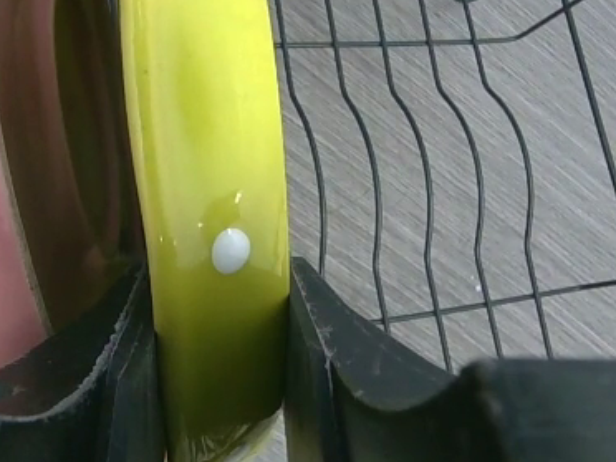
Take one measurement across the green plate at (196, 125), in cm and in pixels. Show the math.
Real span: about 2.6 cm
Edges: (131, 146), (281, 132)
Apparent span = sqrt((281 - 131)^2 + (146 - 132)^2) = 151 px
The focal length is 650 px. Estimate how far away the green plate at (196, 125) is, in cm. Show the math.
Depth = focal length * real span / apparent span = 650 * 2.6 / 151 = 11.2 cm
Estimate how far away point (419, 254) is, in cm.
32.3
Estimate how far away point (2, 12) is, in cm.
11.3
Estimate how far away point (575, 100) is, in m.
0.382
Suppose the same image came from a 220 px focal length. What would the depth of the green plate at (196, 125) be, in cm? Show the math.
Depth = focal length * real span / apparent span = 220 * 2.6 / 151 = 3.8 cm
